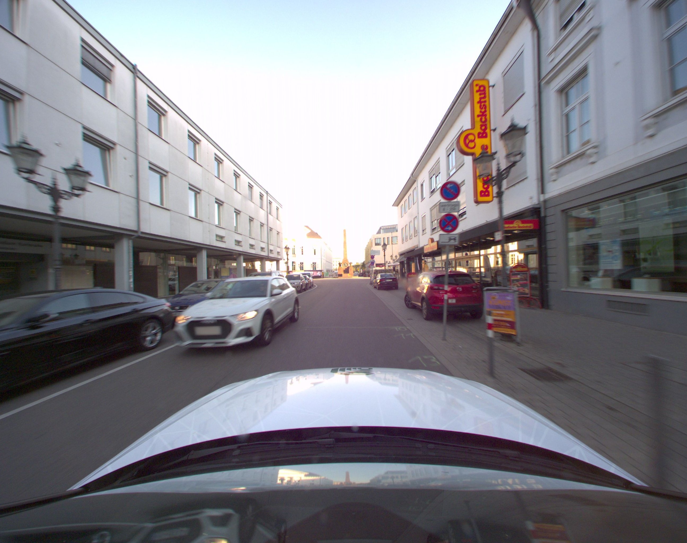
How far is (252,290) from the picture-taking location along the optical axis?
7537 mm

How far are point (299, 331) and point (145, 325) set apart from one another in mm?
3303

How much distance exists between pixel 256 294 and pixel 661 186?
998cm

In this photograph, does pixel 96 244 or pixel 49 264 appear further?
pixel 96 244

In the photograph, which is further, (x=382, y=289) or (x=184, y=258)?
(x=184, y=258)

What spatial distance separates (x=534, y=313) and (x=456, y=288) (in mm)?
3136

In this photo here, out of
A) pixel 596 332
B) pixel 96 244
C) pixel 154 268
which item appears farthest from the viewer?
pixel 154 268

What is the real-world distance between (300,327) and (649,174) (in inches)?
359

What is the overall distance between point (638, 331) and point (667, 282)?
4.70 meters

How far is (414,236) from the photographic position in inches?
1114

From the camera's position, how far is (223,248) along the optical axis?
20.7m

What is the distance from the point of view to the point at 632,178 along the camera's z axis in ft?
20.4

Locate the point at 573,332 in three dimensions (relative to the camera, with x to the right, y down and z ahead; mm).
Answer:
(5197, 1424, 5931)

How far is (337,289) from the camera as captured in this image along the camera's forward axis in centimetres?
2331

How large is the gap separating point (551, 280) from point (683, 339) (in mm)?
4009

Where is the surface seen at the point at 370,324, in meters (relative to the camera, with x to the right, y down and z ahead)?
(0.65, 1.55, 7.38)

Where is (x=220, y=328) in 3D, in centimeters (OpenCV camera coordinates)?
(-253, 115, 511)

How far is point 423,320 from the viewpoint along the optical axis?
7987mm

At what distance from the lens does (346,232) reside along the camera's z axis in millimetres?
62069

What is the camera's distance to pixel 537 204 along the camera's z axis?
933cm

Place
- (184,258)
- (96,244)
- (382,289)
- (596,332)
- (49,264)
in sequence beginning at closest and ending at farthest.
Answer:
(596,332) < (49,264) < (96,244) < (382,289) < (184,258)

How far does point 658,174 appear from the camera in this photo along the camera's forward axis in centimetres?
572
